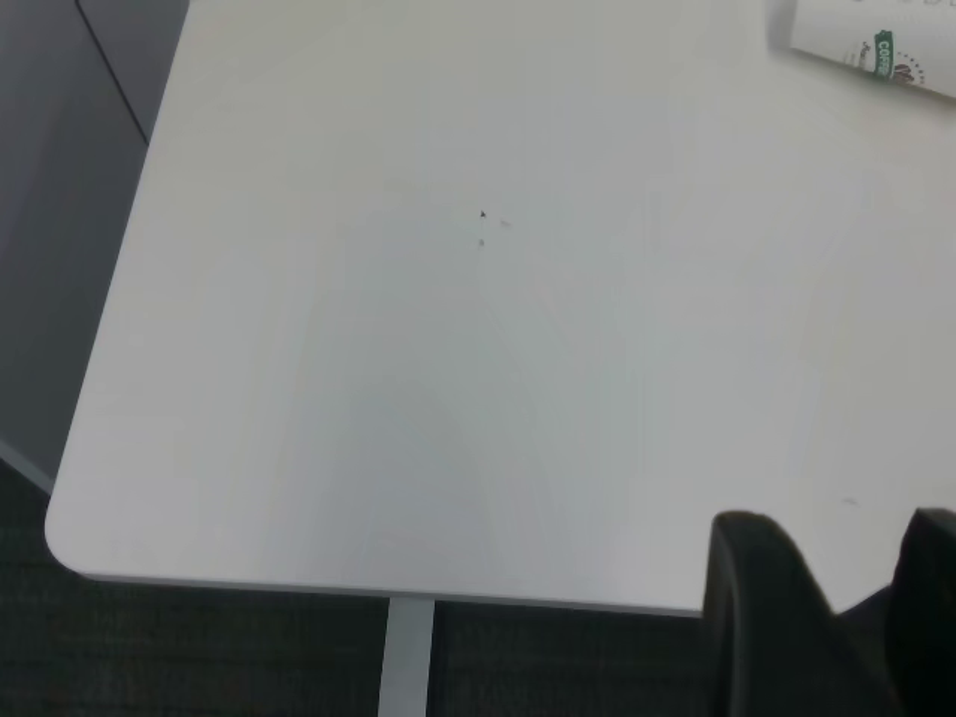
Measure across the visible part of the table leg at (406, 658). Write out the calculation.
Actual span ≈ 6.0 cm
Edge pixels: (384, 656), (428, 660)
Span in the image = √((428 − 384)² + (660 − 656)²) = 44 px
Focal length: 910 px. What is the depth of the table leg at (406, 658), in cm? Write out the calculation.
Depth = focal length × actual span ÷ span in the image = 910 × 6.0 ÷ 44 = 124.1 cm
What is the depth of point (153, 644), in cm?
130.3
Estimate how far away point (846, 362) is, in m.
0.512
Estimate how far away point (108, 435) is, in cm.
49.7
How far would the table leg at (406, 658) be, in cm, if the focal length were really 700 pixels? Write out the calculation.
Depth = focal length × actual span ÷ span in the image = 700 × 6.0 ÷ 44 = 95.5 cm
